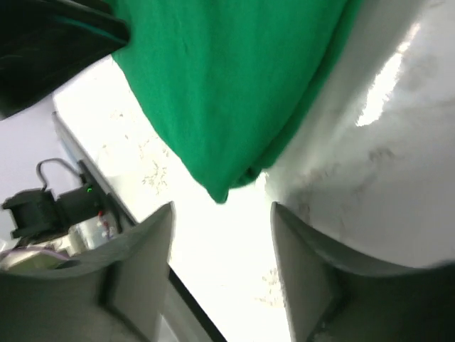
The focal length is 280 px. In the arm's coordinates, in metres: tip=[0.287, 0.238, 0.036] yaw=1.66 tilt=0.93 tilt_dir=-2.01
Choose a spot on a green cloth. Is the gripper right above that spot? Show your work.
Green cloth: pixel (226, 75)
Where the gripper would land: (258, 193)
Error right in the picture ≈ -0.003 m
Error up in the picture ≈ 0.069 m
Picture right, in the arm's axes = (cos(yaw), sin(yaw)) = (cos(1.66), sin(1.66)) = (-0.089, 0.996)
Picture up, in the arm's axes = (-sin(yaw), cos(yaw)) = (-0.996, -0.089)
Move = error right × picture right + error up × picture up = -0.003 × (-0.089, 0.996) + 0.069 × (-0.996, -0.089) = (-0.068, -0.009) m
Goal = tip + move = (0.287, 0.238) + (-0.068, -0.009) = (0.219, 0.229) m
Distance to move = √((-0.068)² + (-0.009)²) = 0.069 m
Lined up (within 0.02 m)? 0.069 ≥ 0.02, so no
